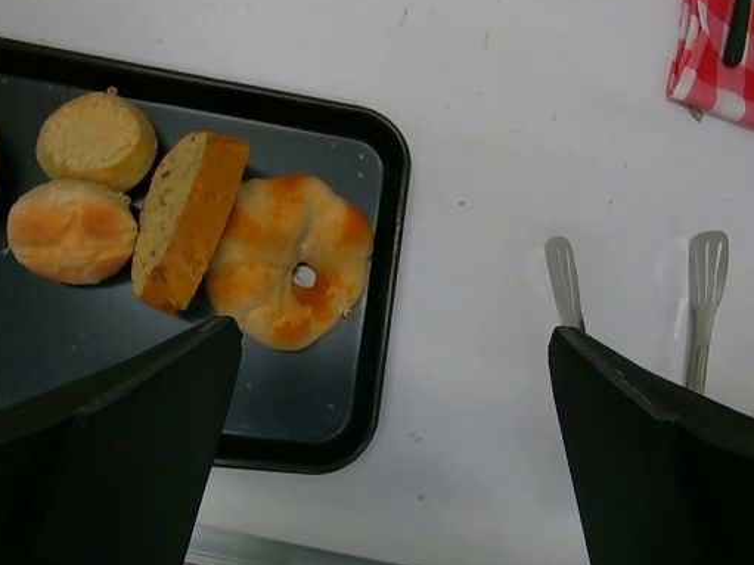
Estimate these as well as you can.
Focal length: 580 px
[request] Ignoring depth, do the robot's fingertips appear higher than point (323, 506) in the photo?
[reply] yes
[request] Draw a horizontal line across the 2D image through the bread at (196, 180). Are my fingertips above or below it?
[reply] below
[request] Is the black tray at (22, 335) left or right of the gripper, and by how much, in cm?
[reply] 23.5 left
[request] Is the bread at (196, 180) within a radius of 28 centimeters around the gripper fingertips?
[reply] yes
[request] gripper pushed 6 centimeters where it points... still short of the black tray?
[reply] yes
